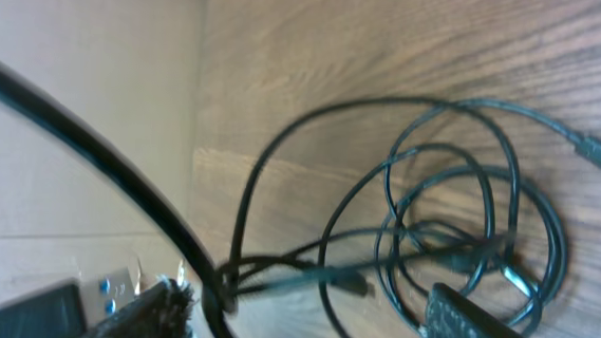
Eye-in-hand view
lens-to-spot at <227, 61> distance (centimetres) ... 71.2
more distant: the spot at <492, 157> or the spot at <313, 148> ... spot at <313, 148>
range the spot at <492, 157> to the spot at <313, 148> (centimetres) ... 22.5
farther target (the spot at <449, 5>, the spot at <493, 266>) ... spot at <449, 5>
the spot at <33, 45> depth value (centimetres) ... 71.6
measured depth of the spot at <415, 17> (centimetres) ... 30.3
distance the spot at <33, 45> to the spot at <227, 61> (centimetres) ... 39.9
